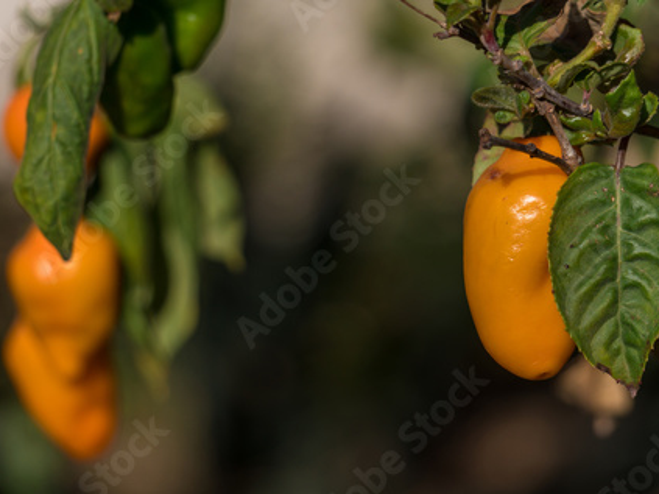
Operator: If you measured straight from the ripe orange chile fruit seen at [516, 264] to the green leaf seen at [616, 265] with a ruler, what would you get?
Robot: 25mm
Operator: Give the depth of the green leaf seen at [616, 265] relative to the camera.
Robot: 358mm
Operator: What does the thin stem seen at [519, 147] measure lengthwise?
Robot: 23mm
Operator: What is the maximum extent of the ripe orange chile fruit seen at [516, 264]?
Robot: 57mm
